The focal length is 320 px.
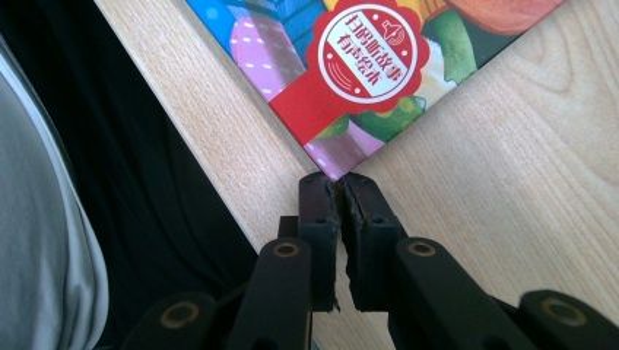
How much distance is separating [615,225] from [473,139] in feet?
0.185

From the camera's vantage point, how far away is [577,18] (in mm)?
103

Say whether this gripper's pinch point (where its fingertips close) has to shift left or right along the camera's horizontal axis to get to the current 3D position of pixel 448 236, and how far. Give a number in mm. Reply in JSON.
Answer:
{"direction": "right", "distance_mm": 40}

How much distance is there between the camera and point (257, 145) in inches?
4.38

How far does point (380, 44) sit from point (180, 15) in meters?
0.069

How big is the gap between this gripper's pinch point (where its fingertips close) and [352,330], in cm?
4.8

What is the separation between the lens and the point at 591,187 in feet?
0.351

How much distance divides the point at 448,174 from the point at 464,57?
3.8 centimetres

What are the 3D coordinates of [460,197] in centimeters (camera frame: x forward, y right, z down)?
(10.9, 5.3, 0.8)

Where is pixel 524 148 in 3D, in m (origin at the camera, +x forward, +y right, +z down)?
(0.107, 0.074, -0.009)

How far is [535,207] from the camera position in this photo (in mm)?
108

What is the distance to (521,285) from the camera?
11.0 cm

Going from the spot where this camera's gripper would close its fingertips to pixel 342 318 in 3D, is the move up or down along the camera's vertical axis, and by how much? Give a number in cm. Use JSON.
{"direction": "down", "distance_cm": 4.3}

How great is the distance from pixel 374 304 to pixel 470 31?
0.089 metres

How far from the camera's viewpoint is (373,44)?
3.96 inches

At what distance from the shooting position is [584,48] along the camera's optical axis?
10.4 centimetres

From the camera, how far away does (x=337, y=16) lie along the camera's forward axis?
0.092m

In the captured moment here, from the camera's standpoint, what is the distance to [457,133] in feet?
0.353

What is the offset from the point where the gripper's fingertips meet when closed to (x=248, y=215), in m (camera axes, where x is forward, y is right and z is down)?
(0.001, -0.030, 0.006)

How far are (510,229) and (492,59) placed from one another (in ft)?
0.192

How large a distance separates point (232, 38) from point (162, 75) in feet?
0.095

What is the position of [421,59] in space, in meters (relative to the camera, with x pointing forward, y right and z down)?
(0.102, 0.037, -0.038)
